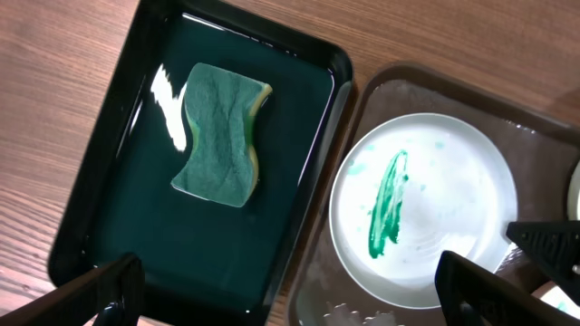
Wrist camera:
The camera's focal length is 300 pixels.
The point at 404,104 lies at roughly 0.294m from the camera.
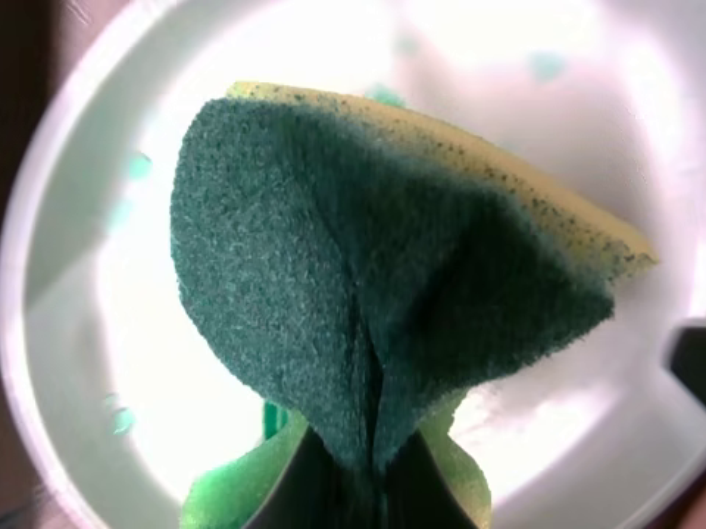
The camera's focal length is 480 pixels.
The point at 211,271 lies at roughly 0.089m from the camera.
